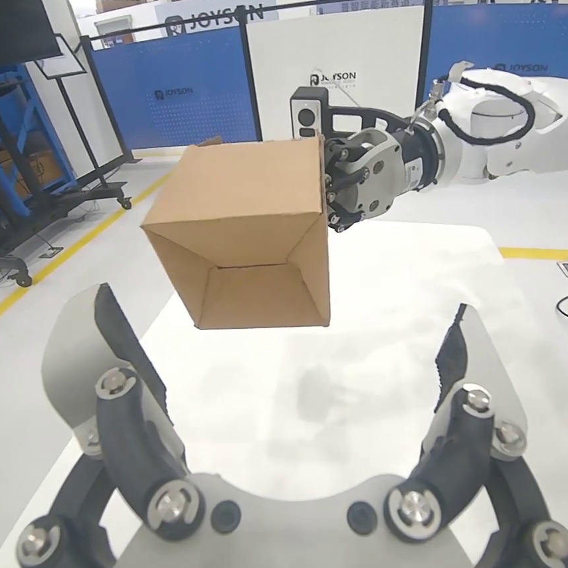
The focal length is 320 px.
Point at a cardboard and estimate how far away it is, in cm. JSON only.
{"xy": [235, 228], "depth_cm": 14.4}
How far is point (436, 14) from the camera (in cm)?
218.7
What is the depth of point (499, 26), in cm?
215.9
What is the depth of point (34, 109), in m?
2.321
